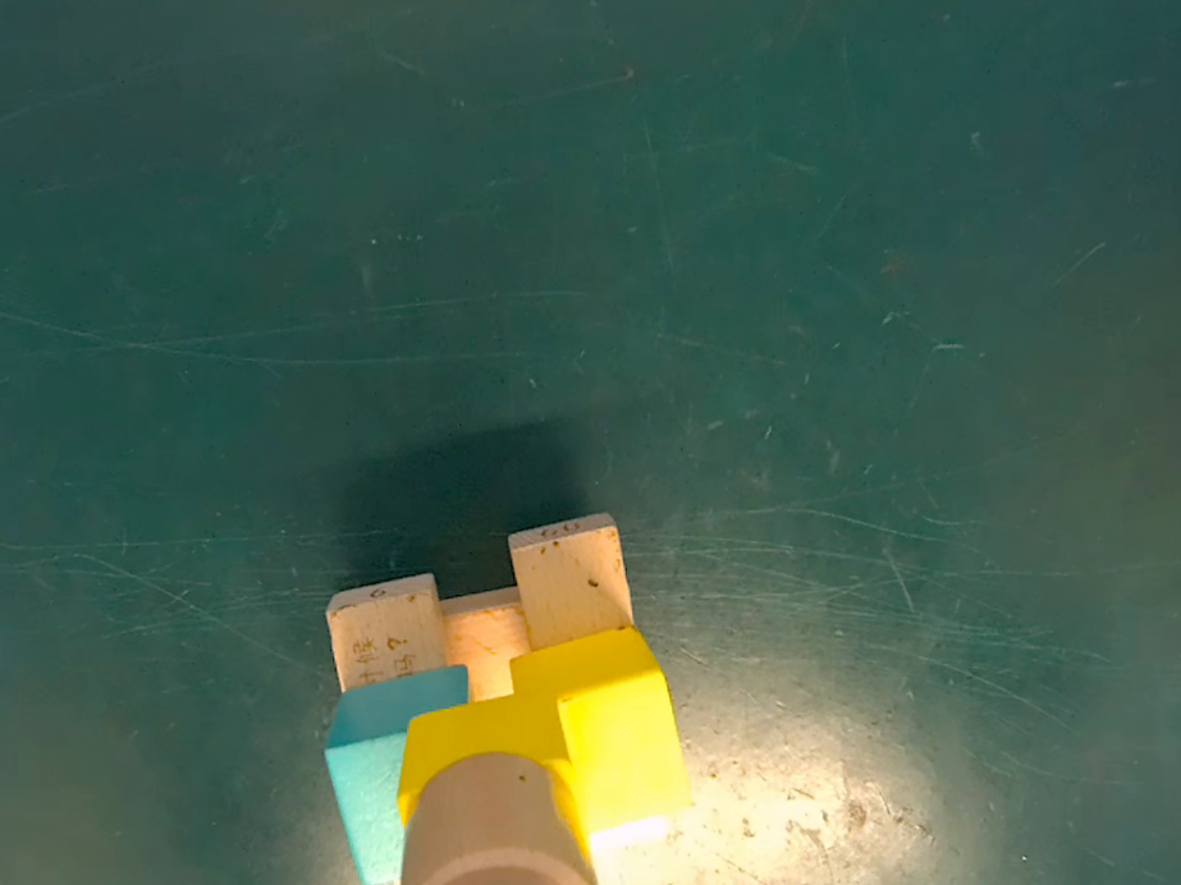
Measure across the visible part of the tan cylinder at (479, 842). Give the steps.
Real size ≈ 2.6 cm
Edge pixels: (406, 841), (580, 845)
Size in the image = sqrt((580 - 406)^2 + (845 - 841)^2) = 174 px
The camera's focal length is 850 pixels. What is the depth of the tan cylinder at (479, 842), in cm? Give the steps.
Distance = focal length * real size / size in the image = 850 * 2.6 / 174 = 12.7 cm
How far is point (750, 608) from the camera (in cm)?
23.0
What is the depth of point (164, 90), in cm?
20.0
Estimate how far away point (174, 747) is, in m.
0.233
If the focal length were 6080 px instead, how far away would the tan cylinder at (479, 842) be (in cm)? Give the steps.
Distance = focal length * real size / size in the image = 6080 * 2.6 / 174 = 90.9 cm
